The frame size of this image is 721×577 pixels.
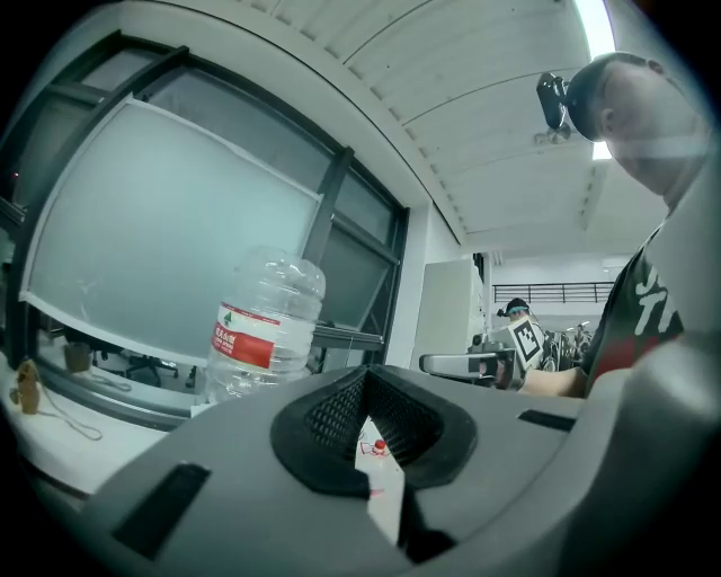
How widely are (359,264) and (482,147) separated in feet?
5.205

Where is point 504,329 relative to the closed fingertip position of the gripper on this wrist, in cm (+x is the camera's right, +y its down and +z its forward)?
(21.6, 1.6, 10.8)

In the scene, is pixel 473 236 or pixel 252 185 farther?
pixel 473 236

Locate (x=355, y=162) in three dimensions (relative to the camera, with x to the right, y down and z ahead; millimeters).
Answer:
(-62, -1106, 1331)

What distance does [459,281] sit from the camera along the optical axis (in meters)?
1.231

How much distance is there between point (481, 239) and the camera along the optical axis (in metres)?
2.192

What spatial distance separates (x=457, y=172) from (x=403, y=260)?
1.132m

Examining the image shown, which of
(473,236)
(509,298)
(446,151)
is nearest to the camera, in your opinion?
(446,151)

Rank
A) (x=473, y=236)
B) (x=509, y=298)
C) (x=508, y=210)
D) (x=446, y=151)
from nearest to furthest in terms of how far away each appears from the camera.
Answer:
(x=446, y=151) → (x=508, y=210) → (x=473, y=236) → (x=509, y=298)

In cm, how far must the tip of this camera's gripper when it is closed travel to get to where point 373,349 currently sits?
140.1

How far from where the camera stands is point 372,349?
140.9 cm

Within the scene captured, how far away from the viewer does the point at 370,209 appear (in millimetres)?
1616

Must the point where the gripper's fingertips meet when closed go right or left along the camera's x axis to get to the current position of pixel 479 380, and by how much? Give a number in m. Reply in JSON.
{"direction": "right", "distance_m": 0.168}

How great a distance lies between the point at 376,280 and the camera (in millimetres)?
1643

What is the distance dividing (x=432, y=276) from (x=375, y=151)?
1.184 meters

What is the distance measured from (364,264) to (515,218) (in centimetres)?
210.3

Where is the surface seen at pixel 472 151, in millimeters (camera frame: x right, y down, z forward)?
(1026, -1253, 1169)

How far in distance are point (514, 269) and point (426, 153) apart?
275.71 inches

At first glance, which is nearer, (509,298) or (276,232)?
(276,232)

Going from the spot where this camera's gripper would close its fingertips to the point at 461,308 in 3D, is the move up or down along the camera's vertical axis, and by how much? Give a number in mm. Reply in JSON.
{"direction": "down", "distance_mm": 113}

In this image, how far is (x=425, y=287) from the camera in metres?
1.431

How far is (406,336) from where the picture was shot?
1413 mm

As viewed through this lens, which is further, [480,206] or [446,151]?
[480,206]

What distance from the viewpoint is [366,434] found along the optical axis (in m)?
1.013

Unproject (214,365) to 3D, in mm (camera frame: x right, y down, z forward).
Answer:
(-308, 167, 269)

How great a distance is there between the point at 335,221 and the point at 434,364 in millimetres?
1108

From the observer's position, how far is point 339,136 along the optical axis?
1125 mm
